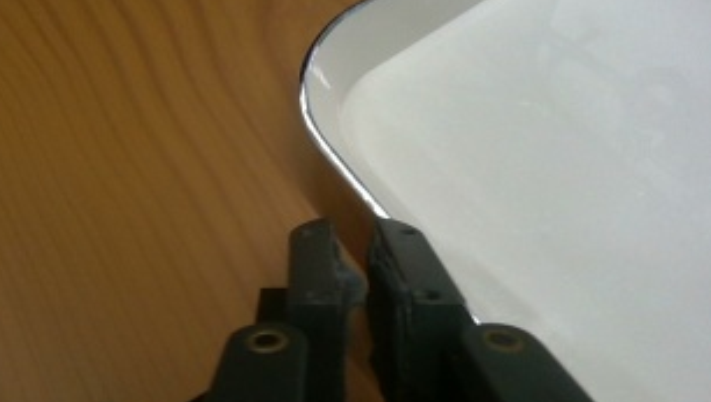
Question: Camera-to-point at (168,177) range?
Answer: ~13.7 cm.

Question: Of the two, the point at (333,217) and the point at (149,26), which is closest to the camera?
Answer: The point at (333,217).

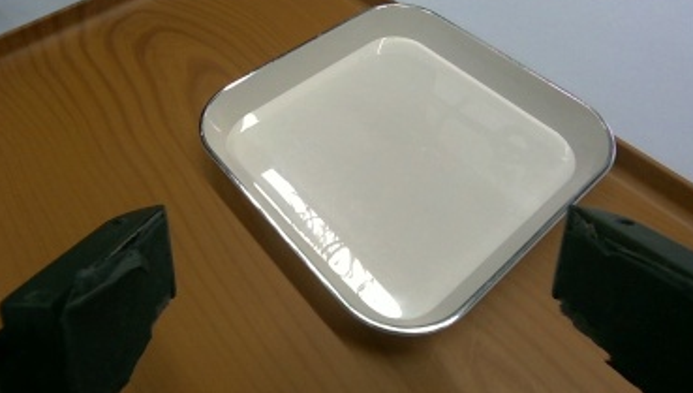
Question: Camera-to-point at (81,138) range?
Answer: ~21.2 cm.

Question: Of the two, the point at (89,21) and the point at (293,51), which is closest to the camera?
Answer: The point at (293,51).

